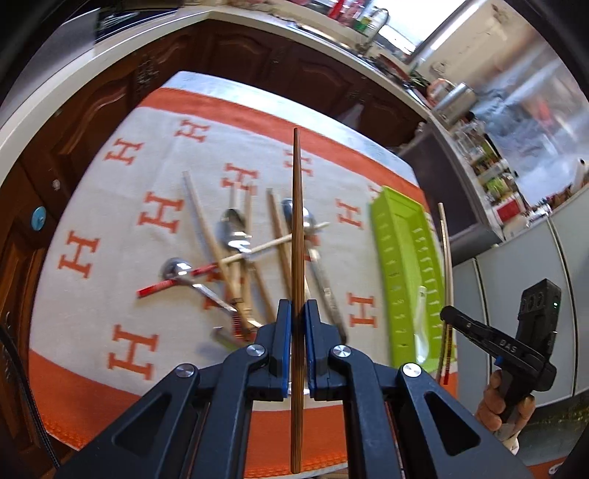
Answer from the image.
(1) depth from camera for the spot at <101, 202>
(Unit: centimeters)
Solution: approximately 18 centimeters
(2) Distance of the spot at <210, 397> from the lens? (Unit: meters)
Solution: approximately 0.06 meters
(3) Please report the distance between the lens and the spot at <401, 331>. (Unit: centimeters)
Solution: approximately 27 centimeters
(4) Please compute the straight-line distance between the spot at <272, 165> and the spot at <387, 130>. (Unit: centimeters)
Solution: approximately 93 centimeters
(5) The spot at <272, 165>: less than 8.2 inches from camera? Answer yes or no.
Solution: no
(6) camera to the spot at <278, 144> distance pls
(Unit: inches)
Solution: approximately 13 inches
